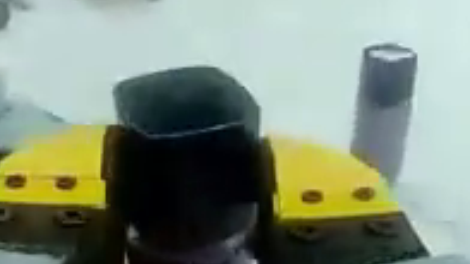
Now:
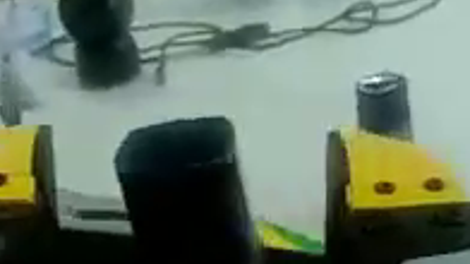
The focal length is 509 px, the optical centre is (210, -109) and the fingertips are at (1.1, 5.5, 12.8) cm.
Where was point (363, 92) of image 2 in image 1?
[371, 61]
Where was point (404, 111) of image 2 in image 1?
[408, 87]
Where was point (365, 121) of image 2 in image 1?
[368, 90]
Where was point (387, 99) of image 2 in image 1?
[394, 71]
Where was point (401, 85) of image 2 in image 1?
[411, 61]
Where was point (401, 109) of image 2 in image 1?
[406, 84]
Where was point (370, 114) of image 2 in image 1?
[374, 84]
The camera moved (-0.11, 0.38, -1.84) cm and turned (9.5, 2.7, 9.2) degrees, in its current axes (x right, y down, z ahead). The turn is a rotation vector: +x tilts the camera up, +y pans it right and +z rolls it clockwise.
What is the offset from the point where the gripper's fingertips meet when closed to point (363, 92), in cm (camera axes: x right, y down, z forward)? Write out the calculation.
In image 1: (371, 61)
Lens distortion: too large to triangulate
Estimated depth: about 23.7 cm
Right of the camera: about 7.8 cm
Down from the camera: about 10.3 cm
From the fingertips = (right, down, depth) - fingertips = (7.8, 10.3, 23.7) - (1.1, 5.5, 12.8) = (6.7, 4.8, 10.9) cm
Between the fingers? no
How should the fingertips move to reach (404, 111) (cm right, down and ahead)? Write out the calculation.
In image 1: (408, 87)
Lens distortion: too large to triangulate
Estimated depth: about 23.2 cm
Right of the camera: about 10.0 cm
Down from the camera: about 11.4 cm
From the fingertips = (right, down, depth) - fingertips = (10.0, 11.4, 23.2) - (1.1, 5.5, 12.8) = (8.9, 5.9, 10.4) cm
Between the fingers? no
